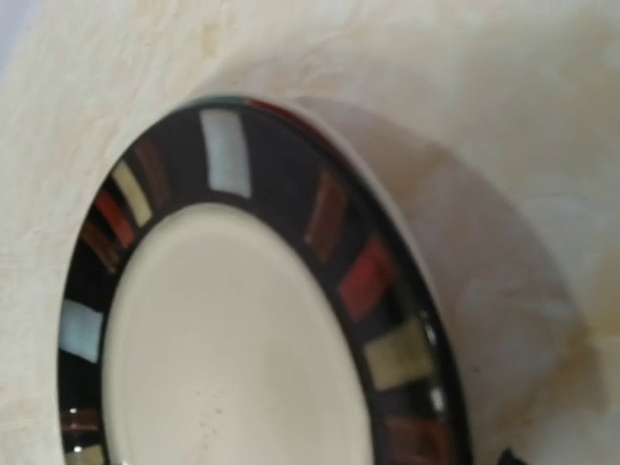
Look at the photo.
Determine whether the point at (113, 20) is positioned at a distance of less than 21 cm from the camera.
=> No.
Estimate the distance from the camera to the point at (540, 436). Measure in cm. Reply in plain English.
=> Somewhere near 11.9 cm.
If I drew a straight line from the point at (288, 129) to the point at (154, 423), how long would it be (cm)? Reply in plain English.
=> I get 14.4 cm.
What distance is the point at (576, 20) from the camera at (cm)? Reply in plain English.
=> It's about 11.6 cm away.
